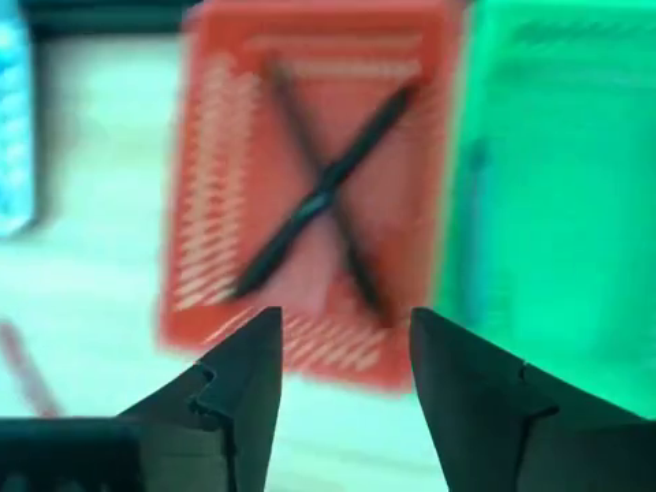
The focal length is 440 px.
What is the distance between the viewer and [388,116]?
219 millimetres

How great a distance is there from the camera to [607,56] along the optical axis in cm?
19.7

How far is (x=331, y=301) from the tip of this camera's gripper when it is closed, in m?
0.120

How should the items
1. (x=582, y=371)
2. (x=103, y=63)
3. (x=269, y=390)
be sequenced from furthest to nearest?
(x=103, y=63) → (x=582, y=371) → (x=269, y=390)

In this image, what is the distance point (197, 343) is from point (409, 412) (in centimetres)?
11.3

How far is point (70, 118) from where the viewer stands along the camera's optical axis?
262 mm

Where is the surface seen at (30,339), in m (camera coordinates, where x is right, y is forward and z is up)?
(-0.185, 0.265, -0.058)

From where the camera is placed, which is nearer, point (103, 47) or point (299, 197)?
point (299, 197)

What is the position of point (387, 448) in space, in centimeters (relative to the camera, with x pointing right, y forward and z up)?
(3.1, 22.9, -10.5)

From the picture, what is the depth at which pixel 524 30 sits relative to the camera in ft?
0.610

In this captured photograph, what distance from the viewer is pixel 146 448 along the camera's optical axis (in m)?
0.034

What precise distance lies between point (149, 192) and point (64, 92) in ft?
0.281

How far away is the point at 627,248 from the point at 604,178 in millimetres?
34

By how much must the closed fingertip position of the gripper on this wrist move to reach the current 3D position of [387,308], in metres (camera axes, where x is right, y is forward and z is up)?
(0.023, 0.110, -0.011)

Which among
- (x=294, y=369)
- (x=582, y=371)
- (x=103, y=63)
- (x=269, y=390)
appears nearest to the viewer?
(x=269, y=390)

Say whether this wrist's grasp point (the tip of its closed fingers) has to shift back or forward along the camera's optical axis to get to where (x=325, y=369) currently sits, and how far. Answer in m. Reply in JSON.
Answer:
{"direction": "forward", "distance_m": 0.070}

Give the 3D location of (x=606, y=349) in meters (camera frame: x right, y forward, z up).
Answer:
(0.129, 0.209, -0.048)

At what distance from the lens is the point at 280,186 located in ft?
0.773

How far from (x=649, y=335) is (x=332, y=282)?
147 millimetres

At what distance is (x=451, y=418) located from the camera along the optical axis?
0.084 m

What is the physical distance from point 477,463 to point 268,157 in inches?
7.54

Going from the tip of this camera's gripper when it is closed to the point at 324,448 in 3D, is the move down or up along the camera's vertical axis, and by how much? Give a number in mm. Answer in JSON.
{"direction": "down", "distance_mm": 89}

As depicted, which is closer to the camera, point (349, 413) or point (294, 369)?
point (294, 369)

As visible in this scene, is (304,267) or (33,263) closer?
(304,267)

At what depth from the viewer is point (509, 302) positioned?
21.7cm

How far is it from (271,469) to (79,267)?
0.163m

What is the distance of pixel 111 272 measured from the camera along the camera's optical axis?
256 mm
